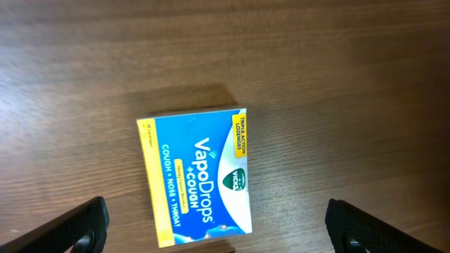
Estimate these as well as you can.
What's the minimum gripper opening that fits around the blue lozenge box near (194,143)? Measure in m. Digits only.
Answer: 0.078
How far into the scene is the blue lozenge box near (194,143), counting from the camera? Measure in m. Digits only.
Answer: 0.173
